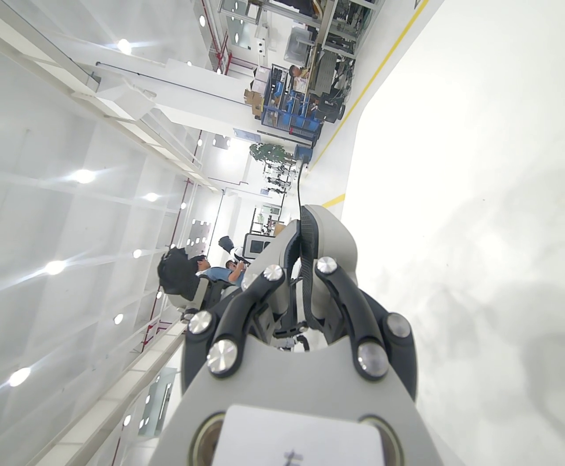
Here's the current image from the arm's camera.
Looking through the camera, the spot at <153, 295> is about 6030 millimeters away.
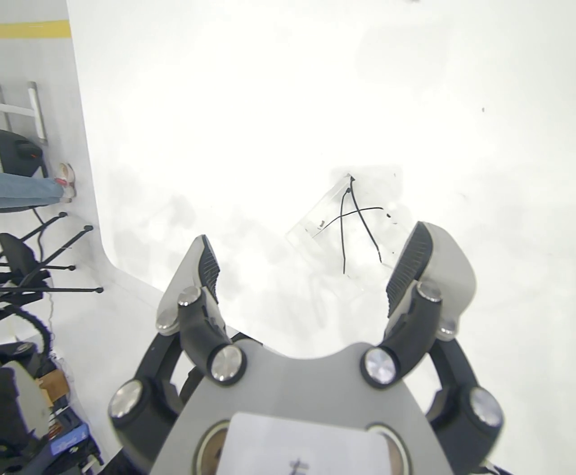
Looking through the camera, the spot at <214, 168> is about 272 millimeters away.
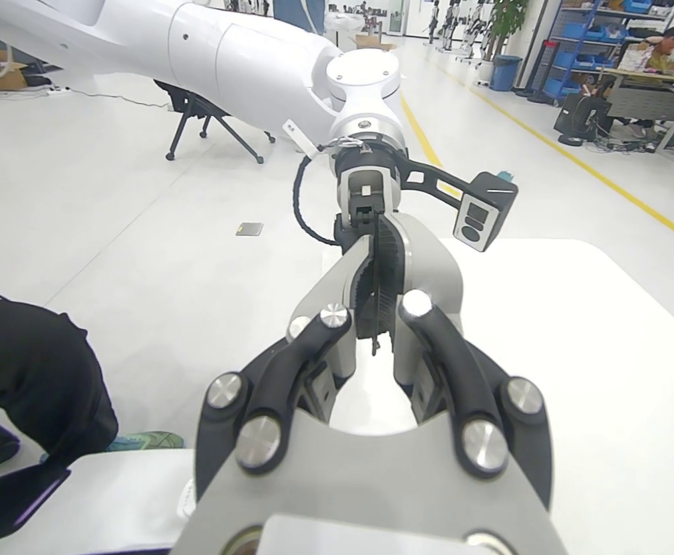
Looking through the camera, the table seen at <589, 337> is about 430 millimeters away.
